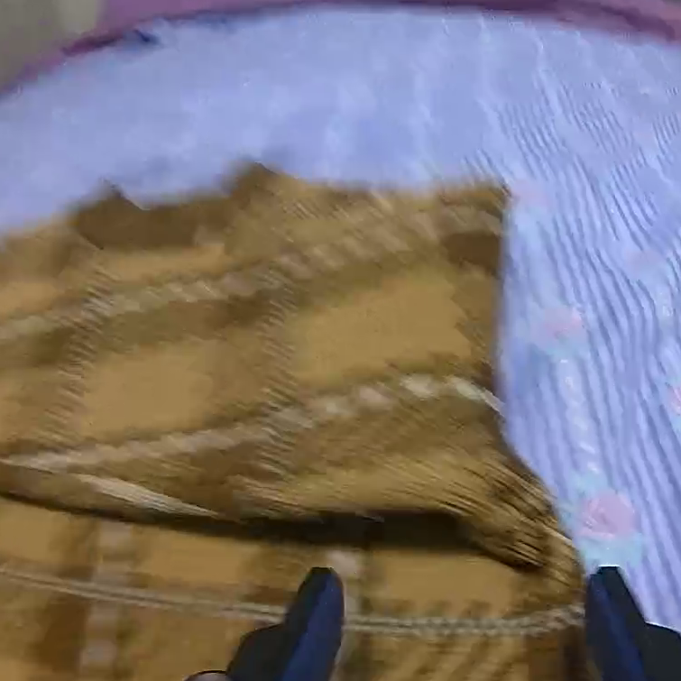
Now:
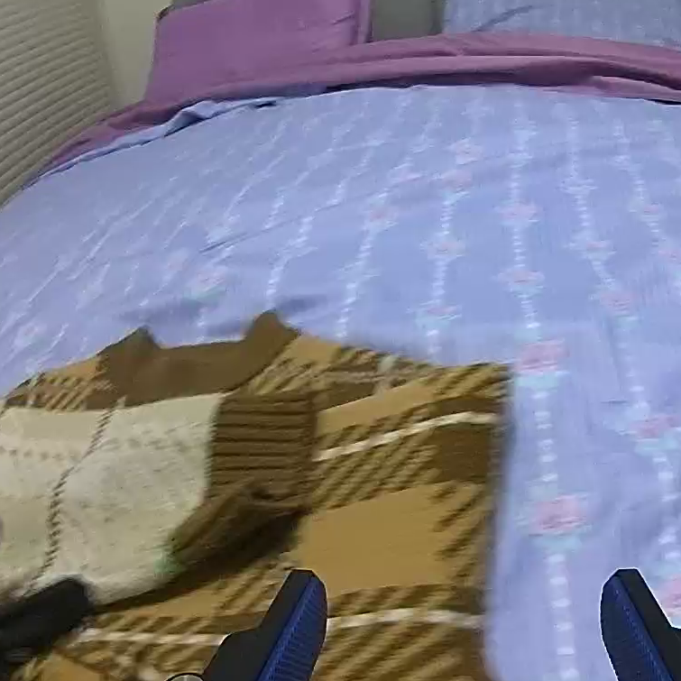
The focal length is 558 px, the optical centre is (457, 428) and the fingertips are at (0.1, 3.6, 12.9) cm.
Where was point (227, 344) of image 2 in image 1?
[207, 193]
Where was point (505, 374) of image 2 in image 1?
[505, 192]
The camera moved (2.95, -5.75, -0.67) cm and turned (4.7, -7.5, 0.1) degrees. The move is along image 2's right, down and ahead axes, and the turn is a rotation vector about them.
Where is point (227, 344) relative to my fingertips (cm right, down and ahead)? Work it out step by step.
Same point in image 1: (207, 193)
Lens distortion: too large to triangulate
Depth by eye: about 29.0 cm
Right of the camera: about -12.8 cm
Down from the camera: about -4.7 cm
Offset = (right, down, depth) - fingertips = (-12.8, -4.7, 29.0) - (0.1, 3.6, 12.9) = (-12.9, -8.3, 16.1) cm
Would closing now pinch that exact spot? no
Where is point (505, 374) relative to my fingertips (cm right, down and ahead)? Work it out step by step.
Same point in image 1: (505, 192)
Lens distortion: too large to triangulate
Depth by eye: about 22.8 cm
Right of the camera = (x - centre x) * depth / focal length = (505 - 457) * 22.8 / 558 = 2.0 cm
Down from the camera = (y - centre y) * depth / focal length = (374 - 428) * 22.8 / 558 = -2.2 cm
Offset = (right, down, depth) - fingertips = (2.0, -2.2, 22.8) - (0.1, 3.6, 12.9) = (1.9, -5.8, 9.9) cm
Would closing now pinch that exact spot? no
